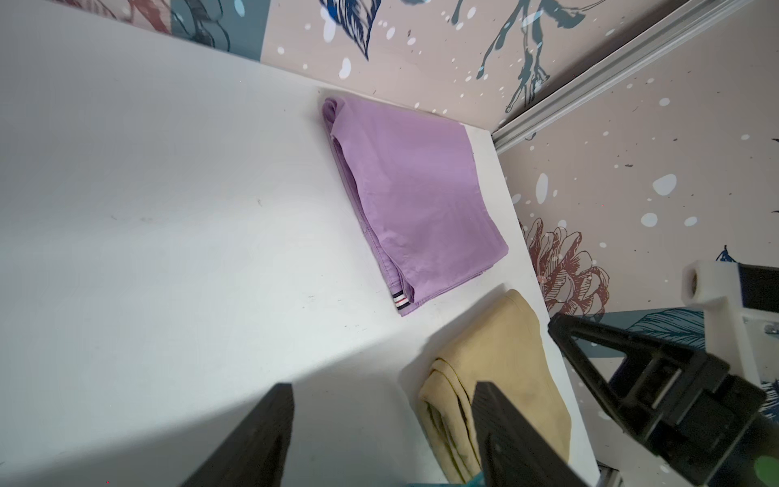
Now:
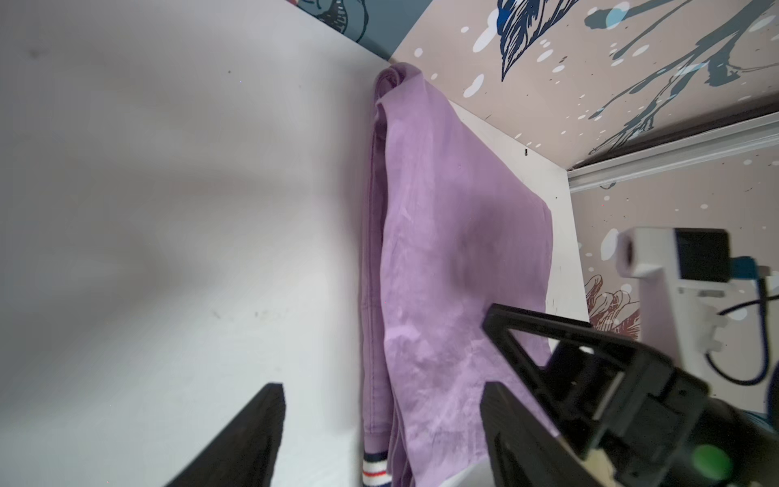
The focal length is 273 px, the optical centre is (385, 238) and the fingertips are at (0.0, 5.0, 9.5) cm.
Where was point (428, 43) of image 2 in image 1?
[286, 42]
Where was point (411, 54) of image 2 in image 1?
[276, 53]
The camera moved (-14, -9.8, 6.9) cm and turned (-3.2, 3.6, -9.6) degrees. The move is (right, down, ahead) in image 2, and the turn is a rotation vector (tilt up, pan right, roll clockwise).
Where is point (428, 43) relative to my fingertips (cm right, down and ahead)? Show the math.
Match in image 1: (286, 42)
Lens distortion: small
With the camera's turn undone = (286, 42) rotated by (3.2, -3.6, 9.6) degrees = (299, -3)
Shift in x = 299 - 428 = -129 px
Pixels from centre = 299 - 385 = -86 px
Depth = (focal length * move right - pixels from centre * move ahead) / shift = (273 * (-14) - (-86) * 6.9) / (-129) = (-3822 - (-593.4)) / (-129) = -3228.6 / (-129) = 25.0 cm
Right of the camera: about 4.0 cm
Down from the camera: about -16.7 cm
From the fingertips = (right, down, depth) - fingertips = (4.0, -16.7, 25.0) - (0.0, 5.0, 9.5) = (4.0, -21.7, 15.5) cm
Between the fingers? no
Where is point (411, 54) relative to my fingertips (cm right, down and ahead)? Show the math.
Match in image 1: (276, 53)
Lens distortion: small
With the camera's turn undone = (276, 53) rotated by (3.2, -3.6, 9.6) degrees = (287, 6)
Shift in x = 287 - 411 = -124 px
Pixels from centre = 287 - 385 = -98 px
Depth = (focal length * move right - pixels from centre * move ahead) / shift = (273 * (-14) - (-98) * 6.9) / (-124) = (-3822 - (-676.2)) / (-124) = -3145.8 / (-124) = 25.4 cm
Right of the camera: about 2.4 cm
Down from the camera: about -16.0 cm
From the fingertips = (right, down, depth) - fingertips = (2.4, -16.0, 25.4) - (0.0, 5.0, 9.5) = (2.4, -21.0, 15.9) cm
Between the fingers? no
